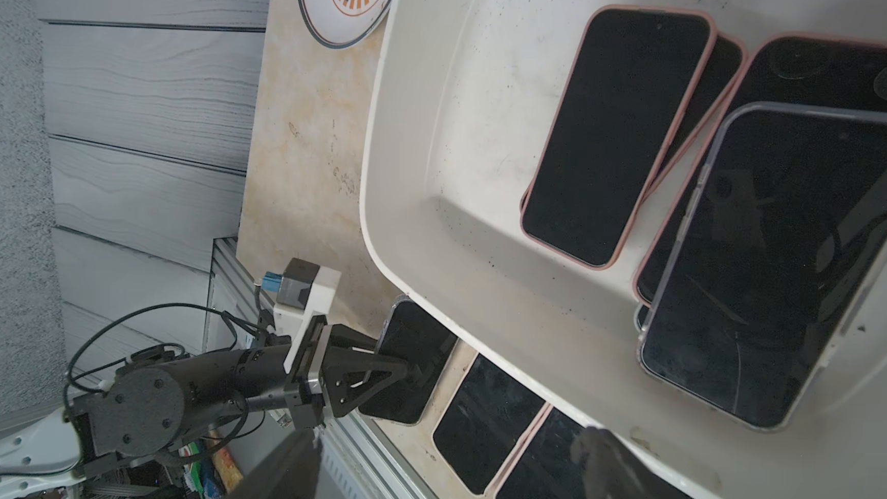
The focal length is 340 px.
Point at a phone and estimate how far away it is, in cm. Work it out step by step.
Pixel: (642, 58)
Opposite edges: (560, 102), (666, 148)
Span in pixels = sqrt((666 - 560)^2 + (148 - 102)^2) = 116 px
Real span: about 7.0 cm
Depth = focal length * real span / span in pixels = 340 * 7.0 / 116 = 20.5 cm
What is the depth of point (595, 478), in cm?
8.8
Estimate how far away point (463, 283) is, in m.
0.289
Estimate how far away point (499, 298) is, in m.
0.282
